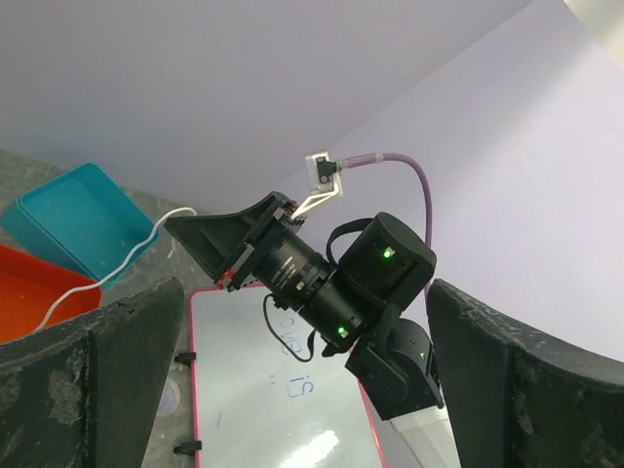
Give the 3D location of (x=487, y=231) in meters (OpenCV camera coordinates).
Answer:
(0.319, -0.004, 0.755)

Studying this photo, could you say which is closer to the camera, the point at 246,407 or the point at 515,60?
the point at 246,407

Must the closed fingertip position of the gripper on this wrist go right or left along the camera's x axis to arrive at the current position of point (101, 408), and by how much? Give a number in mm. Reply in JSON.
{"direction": "left", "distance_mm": 45}

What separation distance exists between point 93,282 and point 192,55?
0.387 meters

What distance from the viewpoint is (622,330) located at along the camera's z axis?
2.026ft

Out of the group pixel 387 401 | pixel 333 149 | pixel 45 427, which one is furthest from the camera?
pixel 333 149

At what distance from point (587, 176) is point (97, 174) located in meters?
0.853

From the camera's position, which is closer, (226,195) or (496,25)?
(496,25)

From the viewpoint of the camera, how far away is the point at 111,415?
0.100m

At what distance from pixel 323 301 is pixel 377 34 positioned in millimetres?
585

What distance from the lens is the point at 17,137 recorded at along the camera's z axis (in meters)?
0.694

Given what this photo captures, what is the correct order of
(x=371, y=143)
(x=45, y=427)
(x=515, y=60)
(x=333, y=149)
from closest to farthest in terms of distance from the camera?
1. (x=45, y=427)
2. (x=515, y=60)
3. (x=371, y=143)
4. (x=333, y=149)

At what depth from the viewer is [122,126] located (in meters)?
0.747

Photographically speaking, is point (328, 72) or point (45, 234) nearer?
point (45, 234)

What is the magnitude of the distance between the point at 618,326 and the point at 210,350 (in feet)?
2.212

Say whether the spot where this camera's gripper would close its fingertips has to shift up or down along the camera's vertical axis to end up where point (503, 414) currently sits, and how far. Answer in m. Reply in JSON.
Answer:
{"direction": "down", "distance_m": 0.020}

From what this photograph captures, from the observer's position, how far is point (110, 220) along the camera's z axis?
0.799m

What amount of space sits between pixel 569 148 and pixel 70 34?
79.3cm

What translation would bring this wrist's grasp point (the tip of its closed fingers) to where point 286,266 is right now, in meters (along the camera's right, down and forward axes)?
(-0.020, 0.011, 0.230)

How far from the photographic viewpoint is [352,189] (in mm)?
935

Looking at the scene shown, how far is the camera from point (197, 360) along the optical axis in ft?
2.491

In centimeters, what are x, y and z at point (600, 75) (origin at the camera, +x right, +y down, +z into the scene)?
(48.9, -26.9, 69.7)

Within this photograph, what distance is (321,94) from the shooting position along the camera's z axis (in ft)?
2.769

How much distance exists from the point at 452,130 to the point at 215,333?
60.8 cm

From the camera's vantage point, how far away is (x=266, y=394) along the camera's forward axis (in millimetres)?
736

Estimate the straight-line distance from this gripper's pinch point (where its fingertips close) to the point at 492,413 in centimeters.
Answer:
7.5

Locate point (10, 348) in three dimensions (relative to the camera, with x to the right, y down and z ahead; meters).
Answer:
(-0.061, 0.023, 0.085)
